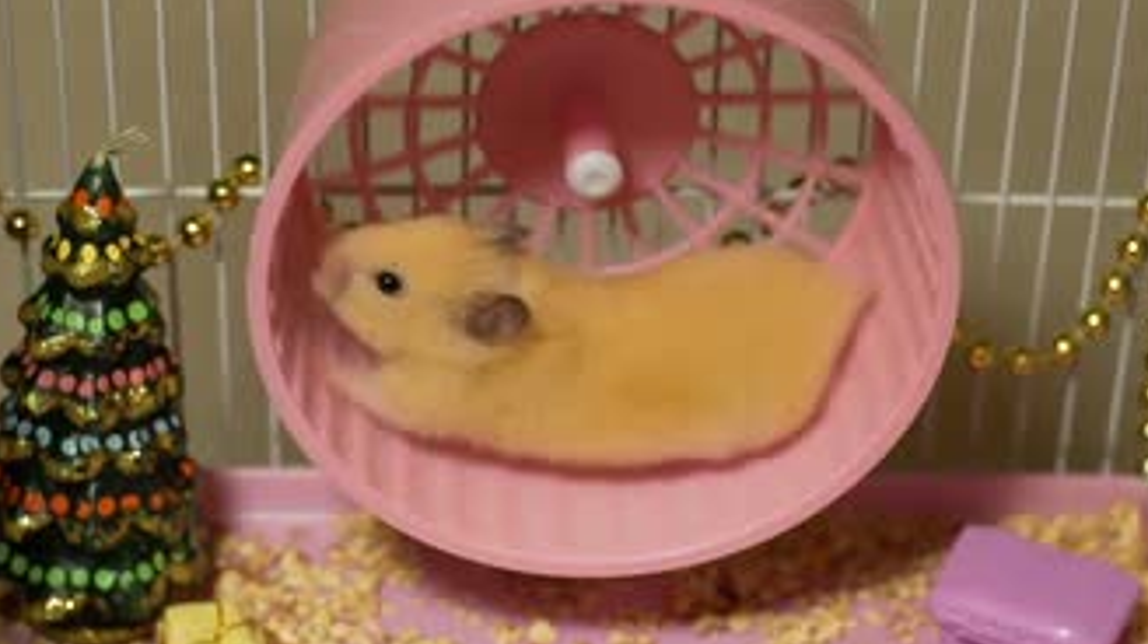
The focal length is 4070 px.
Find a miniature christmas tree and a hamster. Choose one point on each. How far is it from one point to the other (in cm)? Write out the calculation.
Miniature christmas tree: pixel (92, 439), depth ~ 89.5 cm
Hamster: pixel (582, 344), depth ~ 91.6 cm
Difference across the image ~ 11.0 cm
Depth difference = 91.6 - 89.5 = 2.1 cm
Distance = sqrt(difference across the image**2 + depth difference**2) = sqrt(11.0**2 + 2.1**2) = 11.2 cm
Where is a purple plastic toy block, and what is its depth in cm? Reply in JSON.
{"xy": [1030, 607], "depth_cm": 90.8}
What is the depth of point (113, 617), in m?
0.913
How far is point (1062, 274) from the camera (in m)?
1.086
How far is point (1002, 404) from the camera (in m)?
1.135
